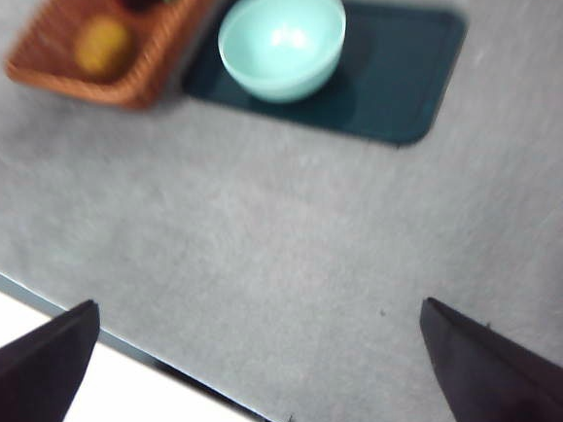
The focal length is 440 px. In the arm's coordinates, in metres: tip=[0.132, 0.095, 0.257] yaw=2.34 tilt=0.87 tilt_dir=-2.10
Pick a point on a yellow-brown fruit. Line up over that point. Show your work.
Yellow-brown fruit: at (101, 44)
Spot straight below the gripper: (357, 384)
Error right in the image ≈ -0.226 m
Error up in the image ≈ 0.332 m
Image right, in the arm's axes = (cos(yaw), sin(yaw)) = (cos(2.34), sin(2.34)) = (-0.696, 0.718)
Image up, in the arm's axes = (-sin(yaw), cos(yaw)) = (-0.718, -0.696)
Move = error right × image right + error up × image up = -0.226 × (-0.696, 0.718) + 0.332 × (-0.718, -0.696) = (-0.081, -0.393) m
Goal = tip + move = (0.132, 0.095) + (-0.081, -0.393) = (0.051, -0.298) m
Length of the move = √((-0.081)² + (-0.393)²) = 0.401 m
Lined up before the move (within 0.02 m)? 0.401 ≥ 0.02, so no
